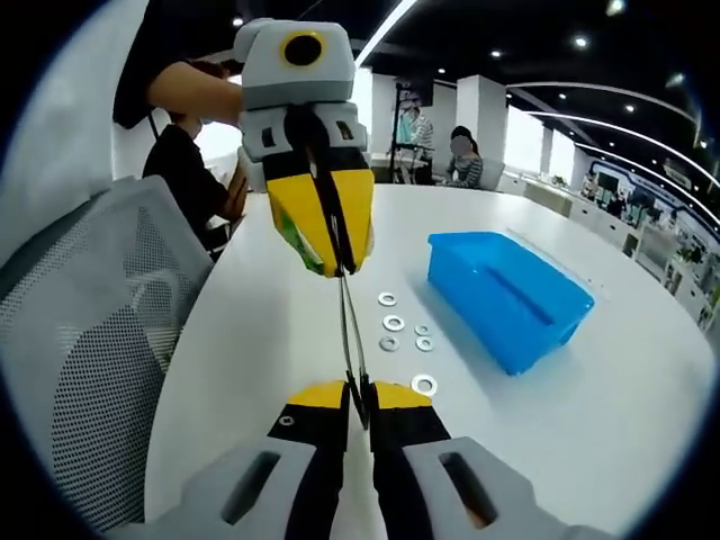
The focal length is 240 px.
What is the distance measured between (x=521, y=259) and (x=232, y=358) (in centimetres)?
32.5

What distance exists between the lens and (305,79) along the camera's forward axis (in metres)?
0.11

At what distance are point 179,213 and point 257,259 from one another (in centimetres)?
13.3

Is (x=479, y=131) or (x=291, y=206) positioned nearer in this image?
(x=291, y=206)

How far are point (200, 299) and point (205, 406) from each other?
0.454 feet

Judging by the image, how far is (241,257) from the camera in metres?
0.31

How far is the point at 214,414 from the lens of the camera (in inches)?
4.60

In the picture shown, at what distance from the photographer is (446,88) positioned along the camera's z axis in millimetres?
3482

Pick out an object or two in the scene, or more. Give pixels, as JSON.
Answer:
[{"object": "blue container", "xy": [506, 293]}]

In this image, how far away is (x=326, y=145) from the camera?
4.47 inches

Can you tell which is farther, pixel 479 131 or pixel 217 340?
pixel 479 131

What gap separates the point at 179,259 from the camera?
9.54 inches

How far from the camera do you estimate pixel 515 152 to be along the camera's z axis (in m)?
3.88

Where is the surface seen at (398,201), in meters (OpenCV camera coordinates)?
(0.095, -0.187, 0.587)

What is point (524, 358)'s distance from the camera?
13.8cm

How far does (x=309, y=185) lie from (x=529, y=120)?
628.3 cm

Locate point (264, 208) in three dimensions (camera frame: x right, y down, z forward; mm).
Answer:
(-235, -160, 527)

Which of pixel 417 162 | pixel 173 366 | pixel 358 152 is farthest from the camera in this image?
pixel 417 162
